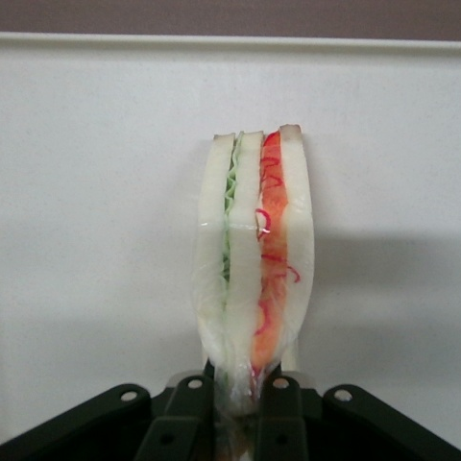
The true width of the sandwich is 1.8 inches.
